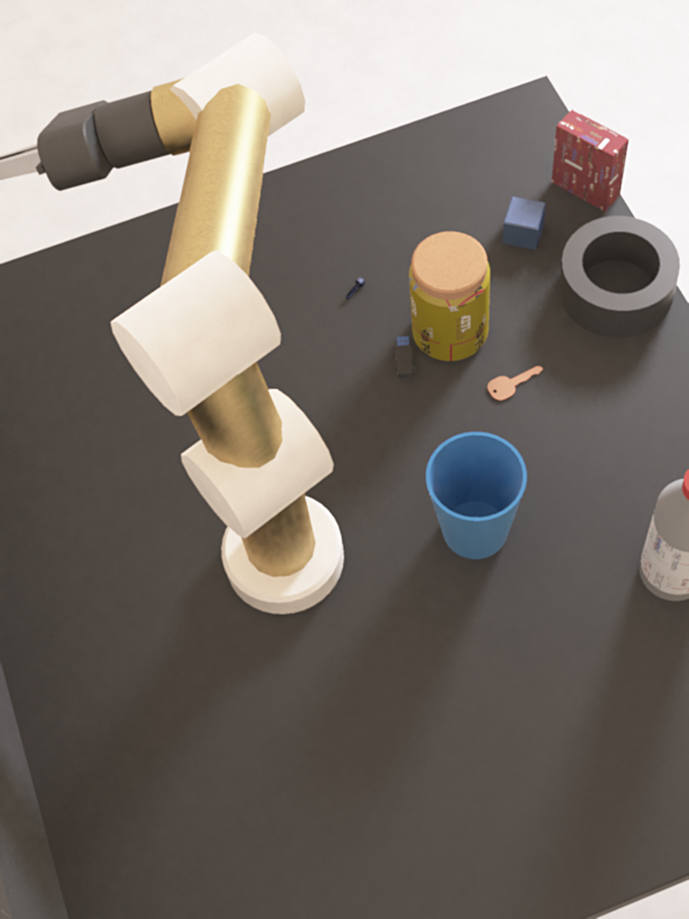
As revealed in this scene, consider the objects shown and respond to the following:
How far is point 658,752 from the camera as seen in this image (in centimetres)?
114.5

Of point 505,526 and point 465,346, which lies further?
point 465,346

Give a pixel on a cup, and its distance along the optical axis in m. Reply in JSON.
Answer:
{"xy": [475, 491], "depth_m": 1.252}

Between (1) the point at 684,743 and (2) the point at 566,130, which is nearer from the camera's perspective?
(1) the point at 684,743

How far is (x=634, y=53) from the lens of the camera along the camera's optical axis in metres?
2.55

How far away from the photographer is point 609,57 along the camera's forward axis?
2.55 metres

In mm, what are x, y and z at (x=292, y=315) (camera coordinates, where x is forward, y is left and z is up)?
(1387, 54, 148)

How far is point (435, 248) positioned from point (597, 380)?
211mm

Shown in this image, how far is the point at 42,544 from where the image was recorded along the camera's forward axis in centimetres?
128.4

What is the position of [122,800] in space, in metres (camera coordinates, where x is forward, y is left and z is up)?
(1.162, 0.191, -0.293)

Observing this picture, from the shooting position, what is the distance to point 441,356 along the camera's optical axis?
133.4cm

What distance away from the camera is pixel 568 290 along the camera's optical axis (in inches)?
52.37

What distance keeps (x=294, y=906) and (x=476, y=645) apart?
27.3 centimetres

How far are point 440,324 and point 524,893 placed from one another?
1.703ft

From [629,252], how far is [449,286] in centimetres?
23.7

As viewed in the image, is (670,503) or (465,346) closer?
(670,503)

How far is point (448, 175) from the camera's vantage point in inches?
57.37

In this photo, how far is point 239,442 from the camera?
40.24 inches
